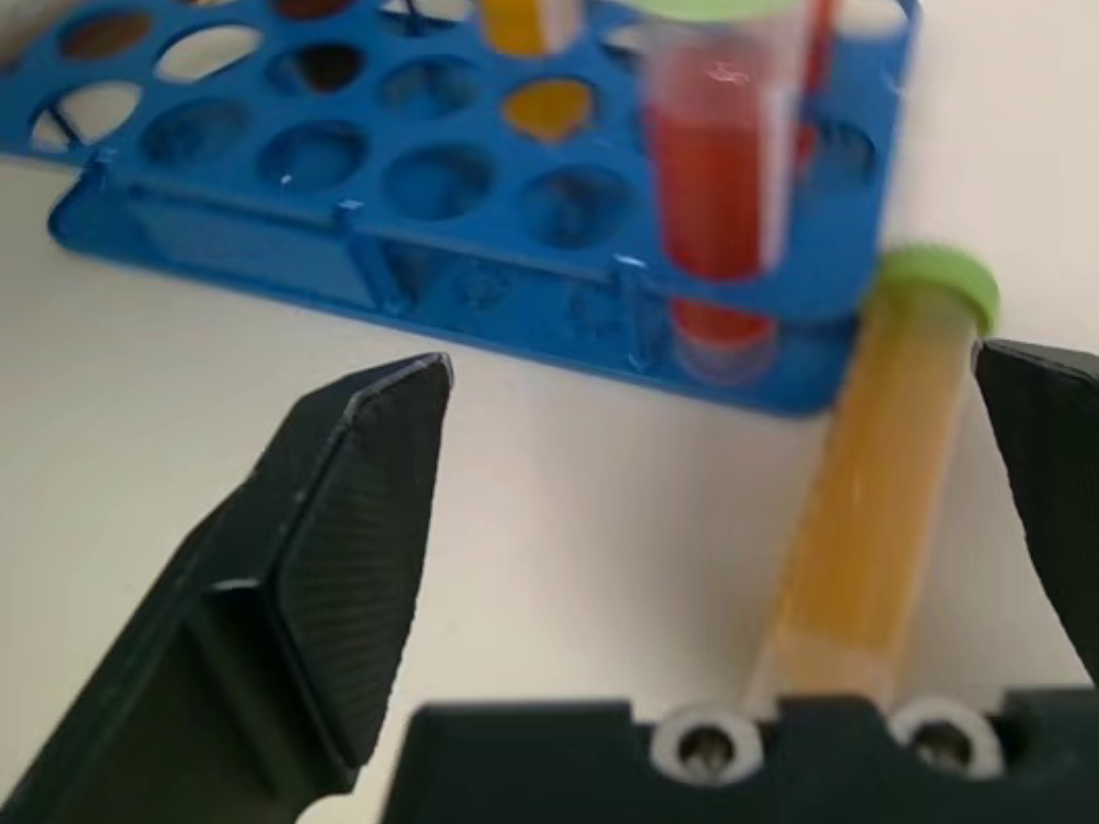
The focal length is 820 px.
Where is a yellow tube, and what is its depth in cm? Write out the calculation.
Location: (853, 578)
Opposite edges: (821, 467), (937, 498)
Span in pixels = √((937 − 821)² + (498 − 467)²) = 120 px
Real span ≈ 2.5 cm
Depth = focal length × real span / span in pixels = 820 × 2.5 / 120 = 17.1 cm
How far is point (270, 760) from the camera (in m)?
0.065
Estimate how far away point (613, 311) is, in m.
0.217
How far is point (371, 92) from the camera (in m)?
0.217
